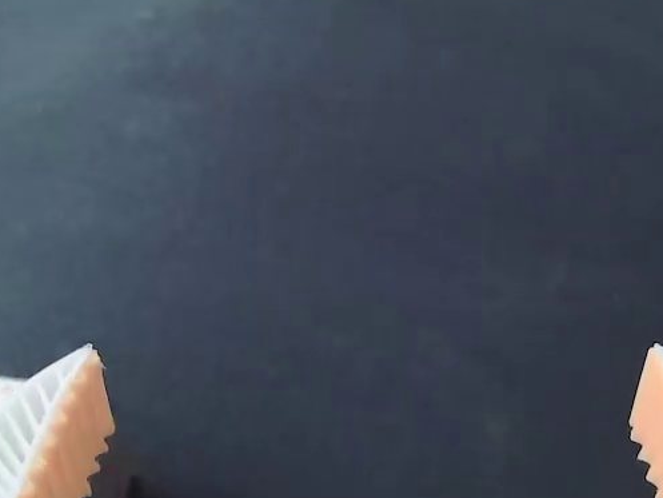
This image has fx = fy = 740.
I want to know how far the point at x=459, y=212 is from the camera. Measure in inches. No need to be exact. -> I'd say 19 in.
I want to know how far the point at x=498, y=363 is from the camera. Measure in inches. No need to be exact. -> I'd say 15 in.
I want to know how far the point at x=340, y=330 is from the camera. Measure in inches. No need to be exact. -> I'd say 17 in.
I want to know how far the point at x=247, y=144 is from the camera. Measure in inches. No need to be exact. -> I'd say 22 in.
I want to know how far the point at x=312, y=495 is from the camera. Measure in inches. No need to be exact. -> I'd say 14 in.
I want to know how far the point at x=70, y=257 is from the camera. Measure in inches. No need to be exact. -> I'd say 19 in.
